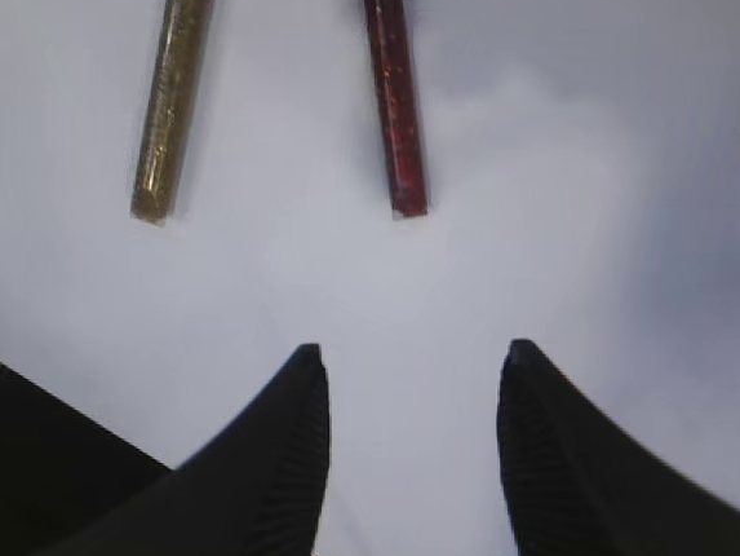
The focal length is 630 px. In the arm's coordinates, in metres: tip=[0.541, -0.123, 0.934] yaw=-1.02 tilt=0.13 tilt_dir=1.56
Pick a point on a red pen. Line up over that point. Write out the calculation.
Red pen: pixel (391, 84)
Spot straight below the gripper: (442, 172)
Offset right in the picture ≈ -0.019 m
Offset up in the picture ≈ 0.034 m
Picture right, in the arm's axes = (cos(yaw), sin(yaw)) = (cos(-1.02), sin(-1.02)) = (0.523, -0.852)
Picture up, in the arm's axes = (-sin(yaw), cos(yaw)) = (0.852, 0.523)
Move = offset right * picture right + offset up * picture up = -0.019 * (0.523, -0.852) + 0.034 * (0.852, 0.523) = (0.019, 0.034) m
Target = tip + move = (0.541, -0.123) + (0.019, 0.034) = (0.560, -0.089) m
Distance to move = sqrt(0.019^2 + 0.034^2) = 0.039 m
Lined up to begin with (within 0.02 m)? 0.039 >= 0.02, so no
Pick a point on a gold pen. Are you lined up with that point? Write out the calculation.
Gold pen: pixel (176, 84)
Spot straight below the gripper: (442, 172)
Offset right in the picture ≈ -0.100 m
Offset up in the picture ≈ 0.032 m
Picture right, in the arm's axes = (cos(yaw), sin(yaw)) = (cos(-1.02), sin(-1.02)) = (0.523, -0.852)
Picture up, in the arm's axes = (-sin(yaw), cos(yaw)) = (0.852, 0.523)
Move = offset right * picture right + offset up * picture up = -0.100 * (0.523, -0.852) + 0.032 * (0.852, 0.523) = (-0.025, 0.102) m
Target = tip + move = (0.541, -0.123) + (-0.025, 0.102) = (0.516, -0.021) m
Distance to move = sqrt((-0.025)^2 + 0.102^2) = 0.105 m
Lined up (within 0.02 m)? 0.105 >= 0.02, so no
